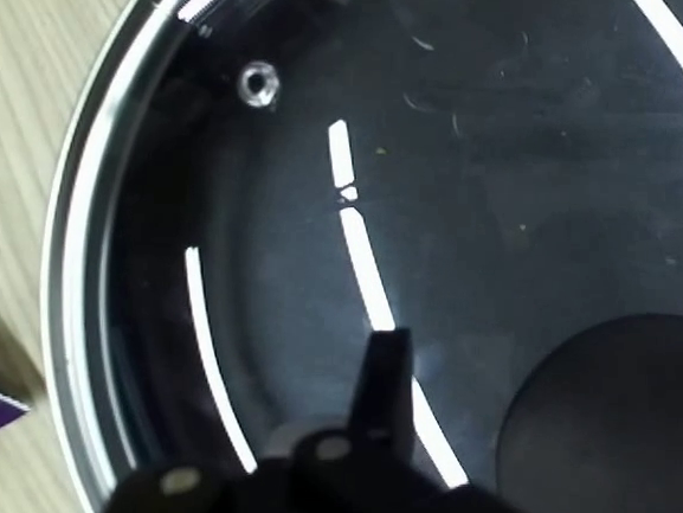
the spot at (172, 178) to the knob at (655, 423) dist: 6.1 in
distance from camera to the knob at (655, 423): 5.7 in
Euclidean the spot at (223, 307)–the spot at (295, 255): 1.1 in
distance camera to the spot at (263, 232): 10.7 in
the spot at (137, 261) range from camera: 9.7 in
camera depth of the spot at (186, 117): 9.6 in
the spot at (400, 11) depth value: 9.9 in
